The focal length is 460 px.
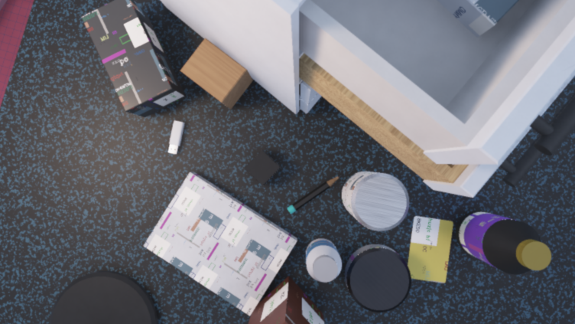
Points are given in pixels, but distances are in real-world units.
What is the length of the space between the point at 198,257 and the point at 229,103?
21.4 cm

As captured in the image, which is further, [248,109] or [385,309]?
[248,109]

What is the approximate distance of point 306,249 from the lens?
63.7 centimetres

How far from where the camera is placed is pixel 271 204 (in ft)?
2.121

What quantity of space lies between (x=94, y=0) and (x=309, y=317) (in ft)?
1.742

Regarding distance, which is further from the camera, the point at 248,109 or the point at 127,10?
the point at 248,109

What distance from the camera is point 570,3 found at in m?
0.235

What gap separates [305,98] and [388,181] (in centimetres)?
13.3

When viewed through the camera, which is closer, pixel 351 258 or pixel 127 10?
pixel 127 10

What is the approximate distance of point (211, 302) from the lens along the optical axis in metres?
0.648

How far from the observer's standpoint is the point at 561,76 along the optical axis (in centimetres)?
21.7

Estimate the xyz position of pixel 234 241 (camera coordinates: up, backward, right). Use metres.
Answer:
(-0.108, -0.622, -0.072)

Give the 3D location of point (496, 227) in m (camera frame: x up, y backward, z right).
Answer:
(-0.075, -0.531, 0.240)

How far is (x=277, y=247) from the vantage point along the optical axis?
0.621m

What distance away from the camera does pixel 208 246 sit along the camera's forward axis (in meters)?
0.623

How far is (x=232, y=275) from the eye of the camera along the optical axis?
0.622m

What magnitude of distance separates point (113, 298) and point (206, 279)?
13.5 cm
